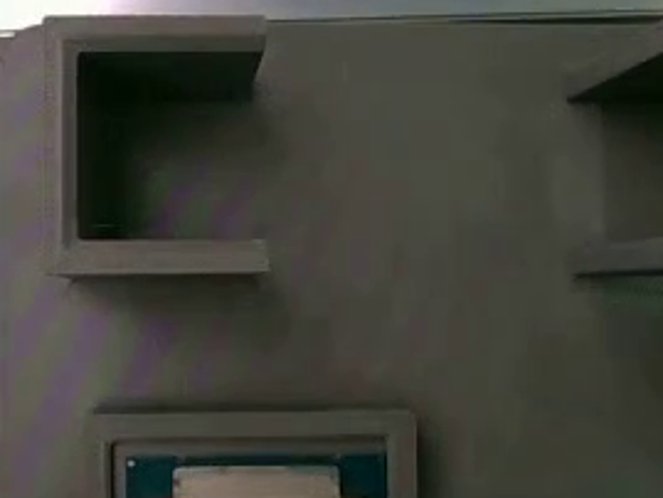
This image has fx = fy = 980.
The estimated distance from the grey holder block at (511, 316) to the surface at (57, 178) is 0.09 m.
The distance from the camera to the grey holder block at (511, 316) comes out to 0.19 m.
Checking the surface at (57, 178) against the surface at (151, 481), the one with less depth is the surface at (57, 178).
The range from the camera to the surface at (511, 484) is 0.19 m.
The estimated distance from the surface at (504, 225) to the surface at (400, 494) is 0.05 m.
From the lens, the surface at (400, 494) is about 0.17 m away.
